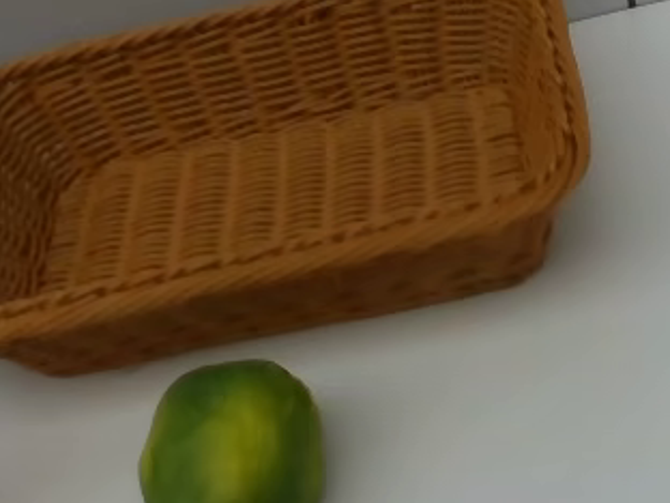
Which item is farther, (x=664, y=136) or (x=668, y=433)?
(x=664, y=136)

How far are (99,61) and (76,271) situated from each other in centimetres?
9.2

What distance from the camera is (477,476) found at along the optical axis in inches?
17.00

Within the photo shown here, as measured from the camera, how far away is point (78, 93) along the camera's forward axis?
1.924 feet

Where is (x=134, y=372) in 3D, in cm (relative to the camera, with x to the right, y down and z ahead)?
(-7.9, 4.8, 51.8)

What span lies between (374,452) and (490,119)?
179 mm

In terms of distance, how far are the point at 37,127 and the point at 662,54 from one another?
0.278m

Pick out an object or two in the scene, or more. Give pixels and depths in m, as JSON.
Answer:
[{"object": "tan basket", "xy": [248, 175], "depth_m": 0.582}, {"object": "green fruit", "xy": [230, 465], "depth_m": 0.404}]

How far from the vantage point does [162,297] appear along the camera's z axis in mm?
455

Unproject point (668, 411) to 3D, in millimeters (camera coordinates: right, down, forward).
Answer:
(113, 54, 429)

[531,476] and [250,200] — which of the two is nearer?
[531,476]

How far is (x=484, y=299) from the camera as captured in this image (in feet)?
1.618

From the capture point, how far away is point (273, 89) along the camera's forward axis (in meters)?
0.589

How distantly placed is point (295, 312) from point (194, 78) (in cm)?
14.0

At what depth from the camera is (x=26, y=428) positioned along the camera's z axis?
0.512 m

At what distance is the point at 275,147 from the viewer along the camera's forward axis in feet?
1.947

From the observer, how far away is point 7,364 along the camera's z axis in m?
0.543
